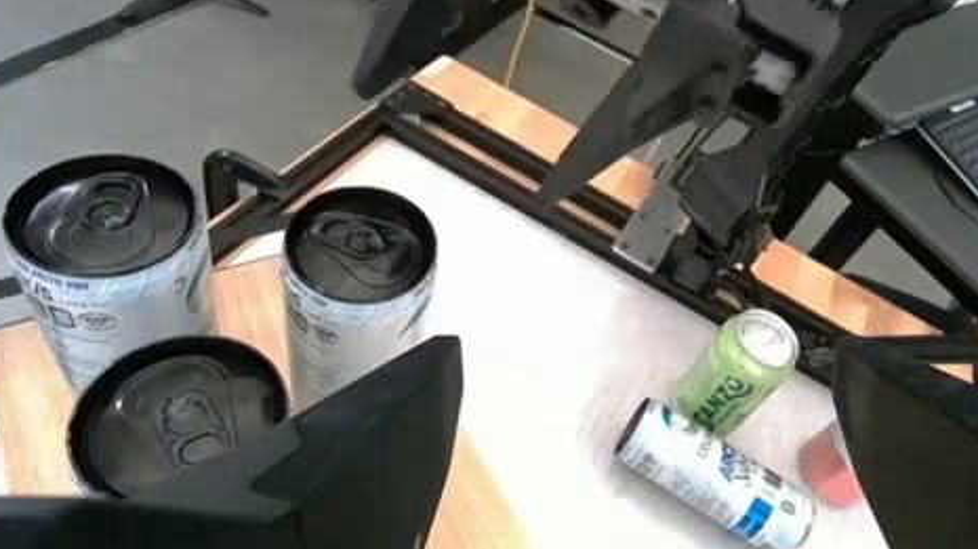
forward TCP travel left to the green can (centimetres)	36.8
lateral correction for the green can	right
